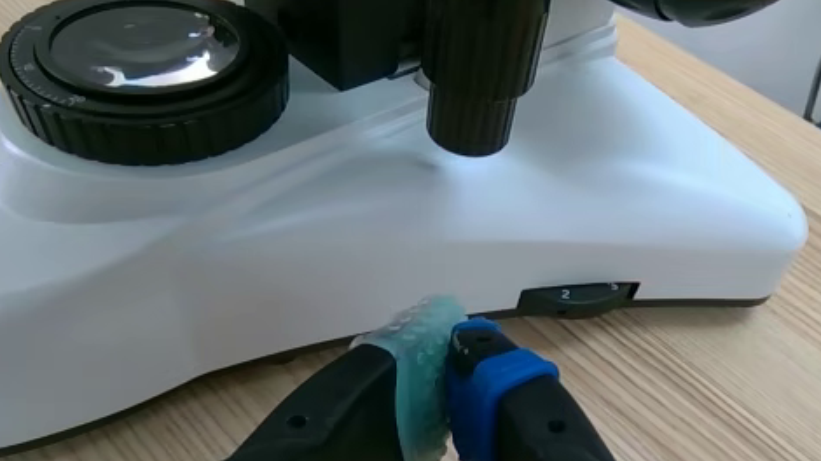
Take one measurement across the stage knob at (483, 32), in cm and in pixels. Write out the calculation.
Real size ≈ 2.5 cm
Opposite edges: (426, 25), (542, 40)
Apparent size = √((542 - 426)² + (40 - 25)²) = 117 px
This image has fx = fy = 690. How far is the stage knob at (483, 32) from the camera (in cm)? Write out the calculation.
Distance from the camera = focal length · real size / apparent size = 690 · 2.5 / 117 = 14.7 cm
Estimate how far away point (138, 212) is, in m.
0.156
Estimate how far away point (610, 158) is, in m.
0.225
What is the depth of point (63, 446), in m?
0.187
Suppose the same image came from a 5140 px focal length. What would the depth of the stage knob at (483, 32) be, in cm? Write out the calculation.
Distance from the camera = focal length · real size / apparent size = 5140 · 2.5 / 117 = 109.8 cm
